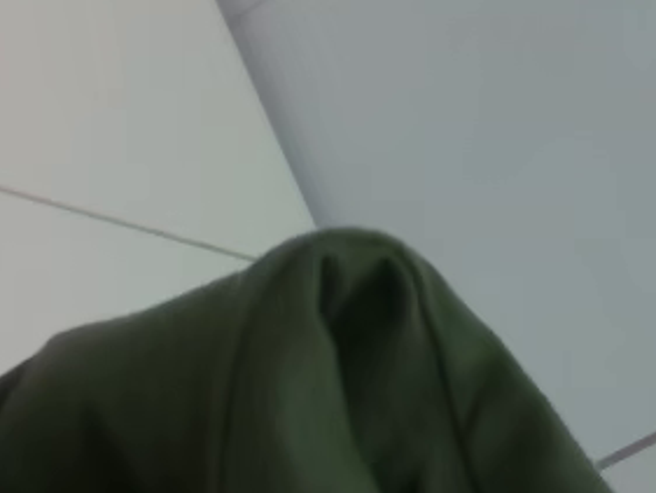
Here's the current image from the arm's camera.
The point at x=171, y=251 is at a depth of 72.3 cm.
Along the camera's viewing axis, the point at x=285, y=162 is 94.6 cm out.
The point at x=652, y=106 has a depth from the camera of 84.5 cm.
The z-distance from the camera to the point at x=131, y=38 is 82.5 cm.
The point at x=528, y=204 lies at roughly 87.3 cm from the camera.
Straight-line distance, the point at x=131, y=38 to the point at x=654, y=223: 32.0 cm.
